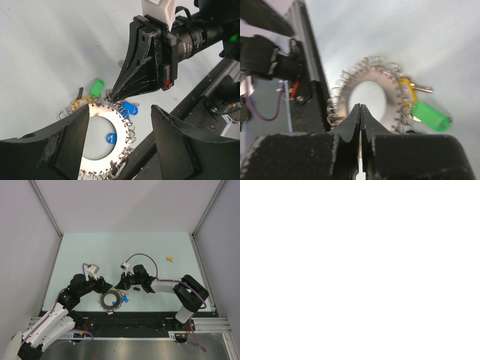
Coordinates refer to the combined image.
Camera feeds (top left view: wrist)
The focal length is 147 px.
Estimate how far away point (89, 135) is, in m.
0.294
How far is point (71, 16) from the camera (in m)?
0.358
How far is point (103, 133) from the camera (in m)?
0.306
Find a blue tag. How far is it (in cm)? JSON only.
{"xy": [129, 108], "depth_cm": 34.3}
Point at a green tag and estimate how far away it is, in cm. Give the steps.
Pixel: (97, 87)
Opposite edges: (92, 97), (101, 79)
Size in the image = √((101 - 92)² + (97 - 79)²) = 20 px
Physical size ≈ 4.7 cm
Distance = focal length · physical size / size in the image = 147 · 4.7 / 20 = 34.5 cm
